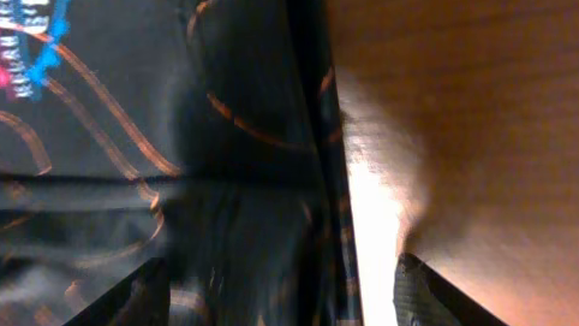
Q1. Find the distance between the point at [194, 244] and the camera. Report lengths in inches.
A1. 4.3 inches.

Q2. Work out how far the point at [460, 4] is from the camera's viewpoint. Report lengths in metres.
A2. 0.072 metres.

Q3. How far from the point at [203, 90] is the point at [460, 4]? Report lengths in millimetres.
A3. 57 millimetres.

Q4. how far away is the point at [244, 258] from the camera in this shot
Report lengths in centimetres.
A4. 10.4 centimetres.

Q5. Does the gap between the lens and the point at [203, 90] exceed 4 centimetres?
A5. Yep.

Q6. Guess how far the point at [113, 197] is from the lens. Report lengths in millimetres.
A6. 113 millimetres.

